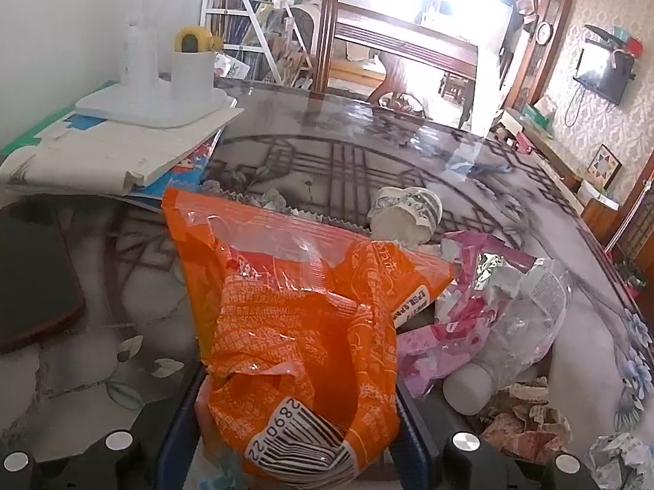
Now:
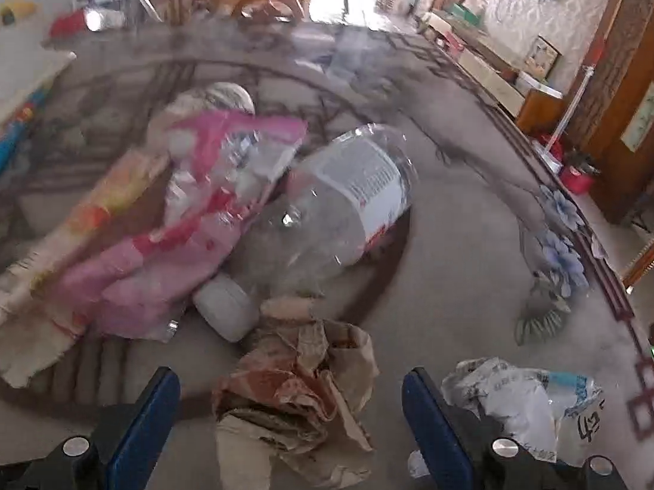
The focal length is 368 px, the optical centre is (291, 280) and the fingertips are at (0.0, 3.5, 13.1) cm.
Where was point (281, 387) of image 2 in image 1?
[546, 446]
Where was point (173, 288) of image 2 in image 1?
[445, 369]
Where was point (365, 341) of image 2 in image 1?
[563, 419]
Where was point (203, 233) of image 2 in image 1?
[475, 331]
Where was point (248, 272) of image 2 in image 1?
[487, 361]
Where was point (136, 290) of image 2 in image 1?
[429, 367]
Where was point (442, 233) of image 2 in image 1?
[570, 341]
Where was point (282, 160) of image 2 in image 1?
[519, 283]
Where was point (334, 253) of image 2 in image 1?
[532, 354]
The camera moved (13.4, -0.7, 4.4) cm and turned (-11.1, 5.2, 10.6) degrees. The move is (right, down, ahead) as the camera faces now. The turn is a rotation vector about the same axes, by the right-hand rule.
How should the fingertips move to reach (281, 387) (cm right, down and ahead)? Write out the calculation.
In image 1: (546, 446)
Lens distortion: too large to triangulate
Depth ≈ 12.6 cm
Right of the camera = (x − centre x) × depth ÷ focal length = (281 − 291) × 12.6 ÷ 368 = -0.3 cm
Down from the camera = (y − centre y) × depth ÷ focal length = (387 − 280) × 12.6 ÷ 368 = 3.7 cm
From the fingertips = (right, down, depth) − fingertips = (-0.3, 3.7, 12.6) − (0.0, 3.5, 13.1) = (-0.3, 0.2, -0.5) cm
Is that point where the fingertips would close? yes
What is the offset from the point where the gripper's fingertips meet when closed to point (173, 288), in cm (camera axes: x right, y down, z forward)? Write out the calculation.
In image 1: (445, 369)
Lens distortion: too large to triangulate
Depth ≈ 16.9 cm
Right of the camera ≈ -5.6 cm
Down from the camera ≈ 0.4 cm
From the fingertips = (right, down, depth) − fingertips = (-5.6, 0.4, 16.9) − (0.0, 3.5, 13.1) = (-5.6, -3.1, 3.8) cm
Is that point where the fingertips would close? no
